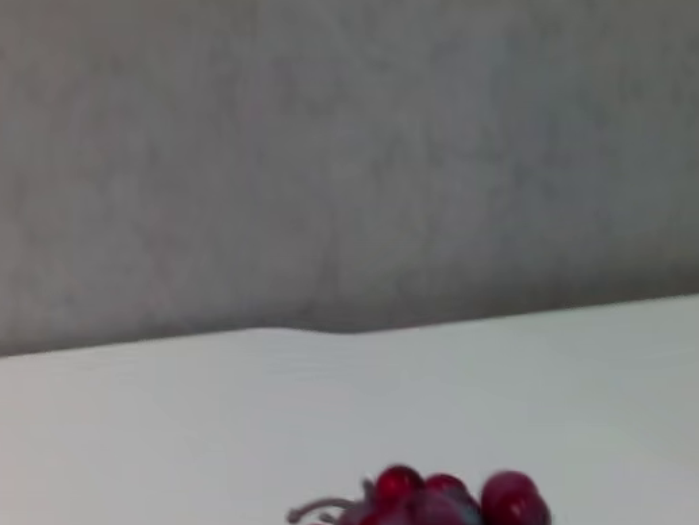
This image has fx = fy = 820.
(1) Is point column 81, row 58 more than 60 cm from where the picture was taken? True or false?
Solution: false
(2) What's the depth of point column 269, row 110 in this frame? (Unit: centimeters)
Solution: 42.4
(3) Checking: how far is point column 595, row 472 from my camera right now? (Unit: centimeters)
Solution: 32.8
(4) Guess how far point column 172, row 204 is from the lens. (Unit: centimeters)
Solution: 42.6
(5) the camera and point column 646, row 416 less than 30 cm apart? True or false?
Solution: false
